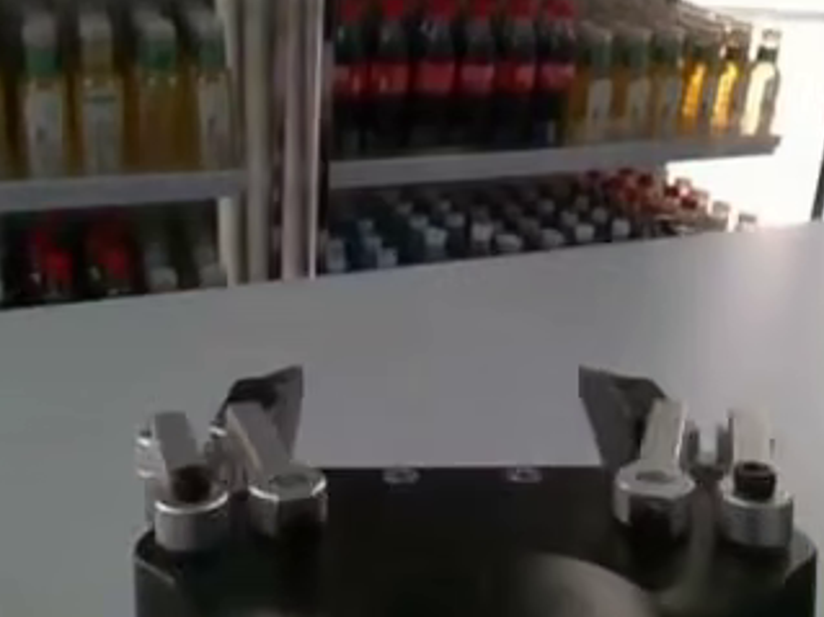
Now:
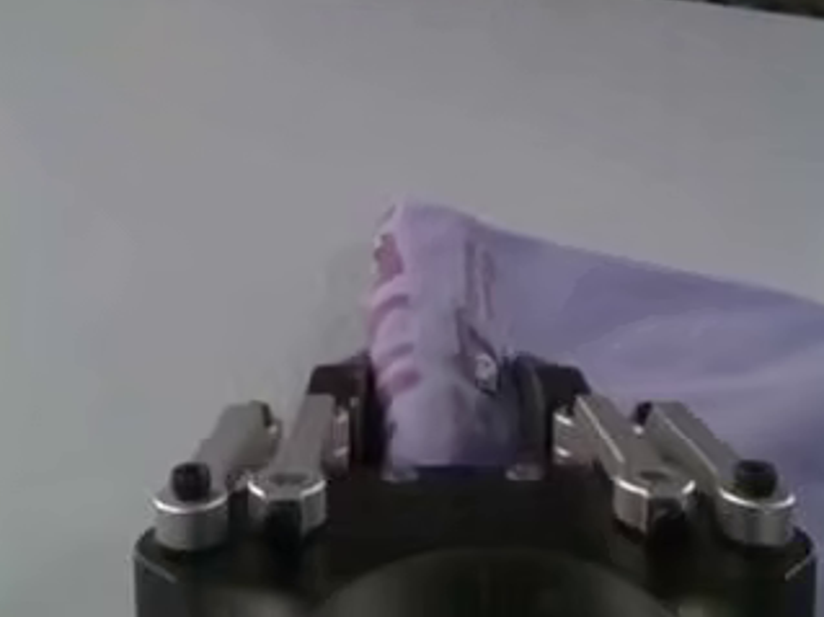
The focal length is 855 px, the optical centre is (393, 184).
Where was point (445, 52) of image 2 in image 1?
[65, 409]
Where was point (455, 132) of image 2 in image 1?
[54, 505]
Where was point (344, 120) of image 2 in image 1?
out of view
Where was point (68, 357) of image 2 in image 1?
out of view
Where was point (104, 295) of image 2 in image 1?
out of view
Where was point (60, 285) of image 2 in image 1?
out of view
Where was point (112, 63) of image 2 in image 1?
out of view
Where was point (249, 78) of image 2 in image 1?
out of view
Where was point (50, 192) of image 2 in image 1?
out of view
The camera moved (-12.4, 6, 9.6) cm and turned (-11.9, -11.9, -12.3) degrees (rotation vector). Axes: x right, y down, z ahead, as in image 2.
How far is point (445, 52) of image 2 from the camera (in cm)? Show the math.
Same point in image 1: (65, 409)
Lens distortion: small
Without the rotation = (65, 409) rotated by (11.9, 11.9, 12.3) degrees = (243, 170)
Parallax in x = 243 - 445 = -202 px
Pixels from centre = 243 - 393 = -150 px
Depth = (focal length * move right - pixels from centre * move ahead) / parallax = (855 * (-12.4) - (-150) * 9.6) / (-202) = (-10602 - (-1440)) / (-202) = -9162 / (-202) = 45.4 cm
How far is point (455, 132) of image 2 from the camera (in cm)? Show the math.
Same point in image 1: (54, 505)
Lens distortion: small
Without the rotation = (54, 505) rotated by (11.9, 11.9, 12.3) degrees = (221, 250)
Parallax in x = 221 - 455 = -234 px
Pixels from centre = 221 - 393 = -172 px
Depth = (focal length * move right - pixels from centre * move ahead) / parallax = (855 * (-12.4) - (-172) * 9.6) / (-234) = (-10602 - (-1651.2)) / (-234) = -8950.8 / (-234) = 38.3 cm
